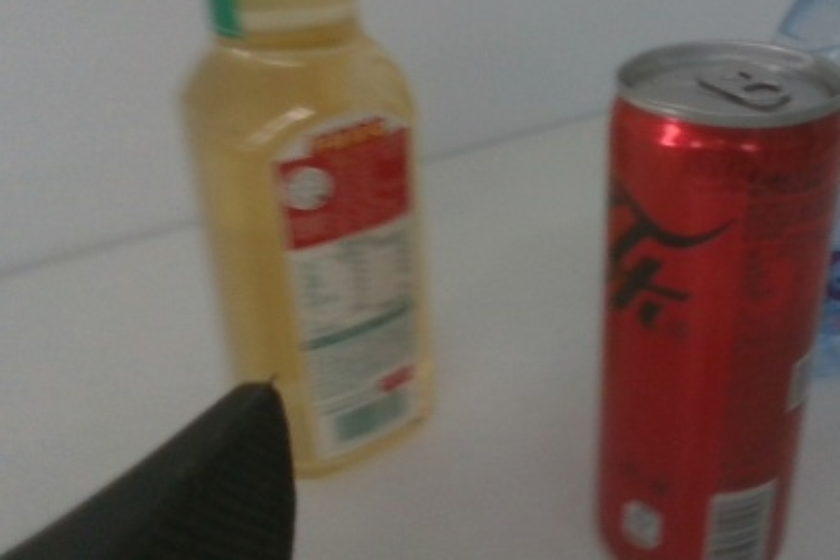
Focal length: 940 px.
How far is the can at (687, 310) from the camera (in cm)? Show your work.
Actual span ≈ 5.2 cm
Edge pixels: (605, 307), (818, 315)
Span in the image = √((818 − 605)² + (315 − 307)²) = 213 px
Distance from the camera = focal length × actual span ÷ span in the image = 940 × 5.2 ÷ 213 = 22.9 cm
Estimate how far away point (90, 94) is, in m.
0.428
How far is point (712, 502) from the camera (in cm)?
24.6
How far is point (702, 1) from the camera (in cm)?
59.7
